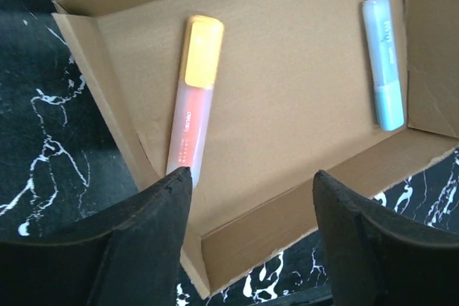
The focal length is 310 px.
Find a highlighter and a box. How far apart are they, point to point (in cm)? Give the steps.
Highlighter: at (204, 33), depth ~ 19.5 cm
Box: at (293, 124), depth ~ 25.9 cm
Gap in the image plane ~ 8.5 cm
Depth gap = 25.9 - 19.5 = 6.4 cm
Straight-line distance = sqrt(gap in the image plane**2 + depth gap**2) = sqrt(8.5**2 + 6.4**2) = 10.6 cm
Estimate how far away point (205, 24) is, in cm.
19.4
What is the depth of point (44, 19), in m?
0.17
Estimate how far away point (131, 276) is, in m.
0.08
